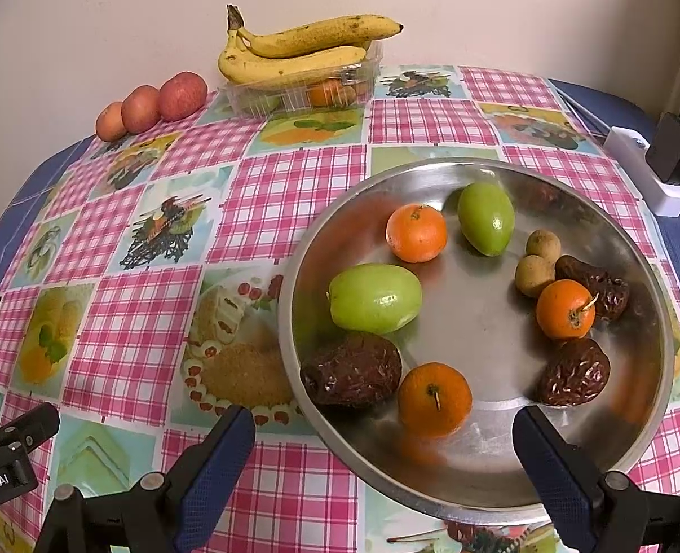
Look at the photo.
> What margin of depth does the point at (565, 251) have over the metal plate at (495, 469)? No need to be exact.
Roughly 7 cm
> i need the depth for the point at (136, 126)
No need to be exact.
Roughly 44 cm
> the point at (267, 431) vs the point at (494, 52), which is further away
The point at (494, 52)
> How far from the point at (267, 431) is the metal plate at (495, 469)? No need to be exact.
Roughly 12 cm
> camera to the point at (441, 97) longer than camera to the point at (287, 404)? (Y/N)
Y
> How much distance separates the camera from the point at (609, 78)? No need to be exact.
Roughly 36 cm
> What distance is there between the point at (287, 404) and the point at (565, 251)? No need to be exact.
Roughly 21 cm
